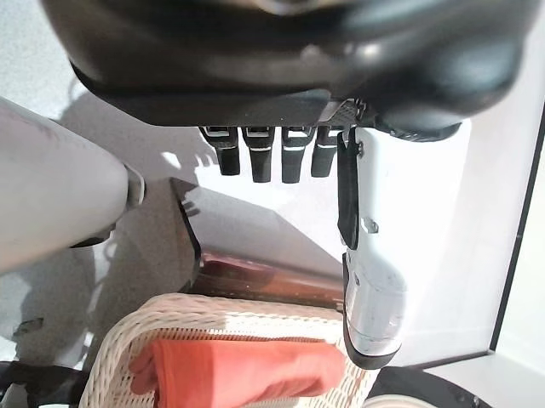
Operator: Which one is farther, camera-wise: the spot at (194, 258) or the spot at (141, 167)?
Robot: spot at (141, 167)
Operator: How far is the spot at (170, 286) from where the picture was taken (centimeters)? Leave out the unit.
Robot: 63.0
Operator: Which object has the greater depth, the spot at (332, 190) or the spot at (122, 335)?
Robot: spot at (332, 190)
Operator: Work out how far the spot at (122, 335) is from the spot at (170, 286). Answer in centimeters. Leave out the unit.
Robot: 46.6
